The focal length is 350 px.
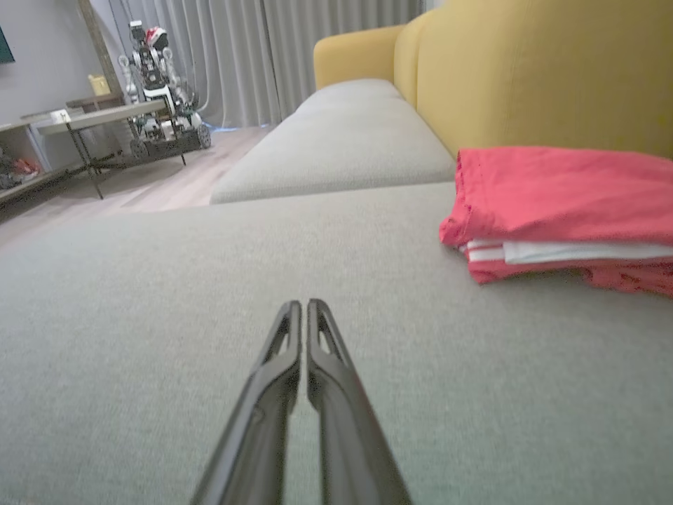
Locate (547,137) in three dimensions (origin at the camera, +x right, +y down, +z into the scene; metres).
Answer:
(0.341, -0.185, 0.610)

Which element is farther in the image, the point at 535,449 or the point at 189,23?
the point at 189,23

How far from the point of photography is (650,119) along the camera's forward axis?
0.579 metres

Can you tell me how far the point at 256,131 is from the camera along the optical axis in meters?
3.538

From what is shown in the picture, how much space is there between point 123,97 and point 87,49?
0.561m

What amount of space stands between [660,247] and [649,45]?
1.550 ft

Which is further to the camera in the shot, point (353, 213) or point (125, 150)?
point (125, 150)

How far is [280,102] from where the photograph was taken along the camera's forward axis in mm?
3745

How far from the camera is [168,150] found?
2758 millimetres

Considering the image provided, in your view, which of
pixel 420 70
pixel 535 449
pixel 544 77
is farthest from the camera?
pixel 420 70

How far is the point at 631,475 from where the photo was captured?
0.563 ft

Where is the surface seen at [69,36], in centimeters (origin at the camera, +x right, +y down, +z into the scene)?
(-224.7, -183.7, 275.7)

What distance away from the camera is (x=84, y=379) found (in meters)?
0.241

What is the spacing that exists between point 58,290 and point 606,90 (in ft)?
2.605

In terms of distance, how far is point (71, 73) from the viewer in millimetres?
2758

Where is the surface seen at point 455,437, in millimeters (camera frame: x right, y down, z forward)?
(66, 103, 192)

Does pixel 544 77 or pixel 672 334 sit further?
pixel 544 77

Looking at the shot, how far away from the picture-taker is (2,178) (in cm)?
195.7

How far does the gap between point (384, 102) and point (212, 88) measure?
297.3 cm

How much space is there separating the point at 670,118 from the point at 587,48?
18.0cm

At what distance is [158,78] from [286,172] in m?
2.604

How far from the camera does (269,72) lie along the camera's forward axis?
3.616m

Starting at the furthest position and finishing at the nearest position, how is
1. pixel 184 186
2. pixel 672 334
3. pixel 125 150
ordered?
pixel 125 150
pixel 184 186
pixel 672 334
